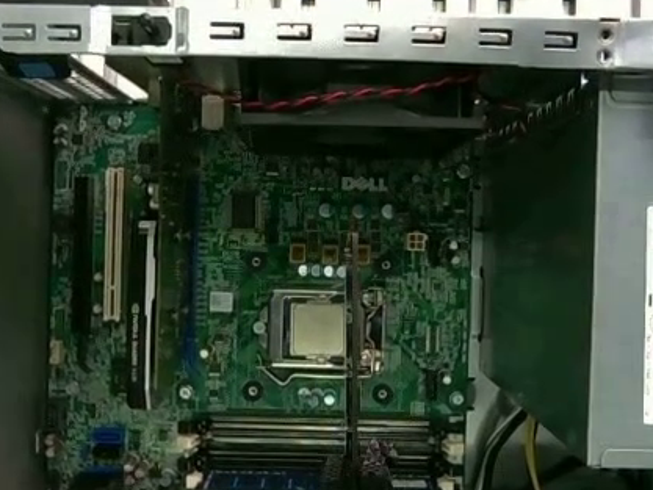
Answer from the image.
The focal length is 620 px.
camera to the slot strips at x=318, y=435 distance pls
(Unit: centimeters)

About 35.9 cm

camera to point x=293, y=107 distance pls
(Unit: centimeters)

About 21.5 cm

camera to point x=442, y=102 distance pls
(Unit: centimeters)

About 21.9 cm

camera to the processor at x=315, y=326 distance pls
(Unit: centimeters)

About 35.6 cm

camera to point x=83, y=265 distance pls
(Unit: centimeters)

About 35.4 cm

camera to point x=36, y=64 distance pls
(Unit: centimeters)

About 22.6 cm

